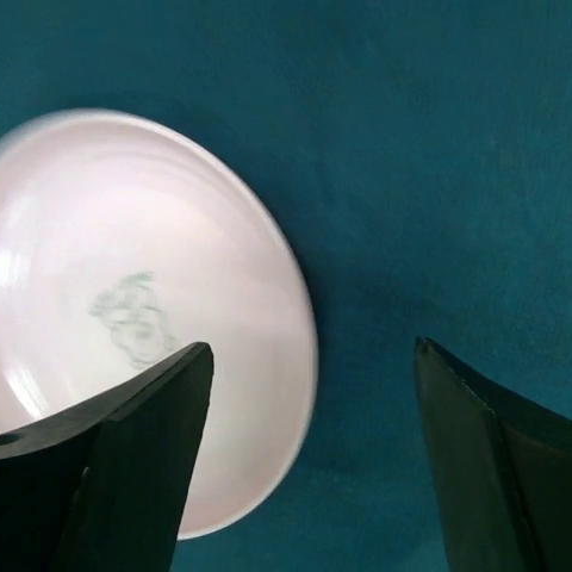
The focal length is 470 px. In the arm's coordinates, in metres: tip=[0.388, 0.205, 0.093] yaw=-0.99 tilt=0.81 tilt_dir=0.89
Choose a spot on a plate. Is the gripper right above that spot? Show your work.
Plate: pixel (110, 247)
Where the gripper would land: (355, 320)
Error right in the image ≈ -0.121 m
Error up in the image ≈ 0.032 m
Image right, in the arm's axes = (cos(yaw), sin(yaw)) = (cos(-0.99), sin(-0.99)) = (0.549, -0.836)
Image up, in the arm's axes = (-sin(yaw), cos(yaw)) = (0.836, 0.549)
Move = error right × image right + error up × image up = -0.121 × (0.549, -0.836) + 0.032 × (0.836, 0.549) = (-0.040, 0.119) m
Target = tip + move = (0.388, 0.205) + (-0.040, 0.119) = (0.348, 0.324) m
Distance to move = √((-0.040)² + 0.119²) = 0.126 m
Lined up (within 0.02 m)? 0.126 ≥ 0.02, so no
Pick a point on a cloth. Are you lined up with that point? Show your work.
Cloth: pixel (428, 145)
Where the gripper would land: (355, 320)
Error right in the image ≈ 0.030 m
Error up in the image ≈ 0.070 m
Image right, in the arm's axes = (cos(yaw), sin(yaw)) = (cos(-0.99), sin(-0.99)) = (0.549, -0.836)
Image up, in the arm's axes = (-sin(yaw), cos(yaw)) = (0.836, 0.549)
Move = error right × image right + error up × image up = 0.030 × (0.549, -0.836) + 0.070 × (0.836, 0.549) = (0.075, 0.013) m
Target = tip + move = (0.388, 0.205) + (0.075, 0.013) = (0.463, 0.218) m
Distance to move = √(0.075² + 0.013²) = 0.076 m
Lined up (within 0.02 m)? 0.076 ≥ 0.02, so no
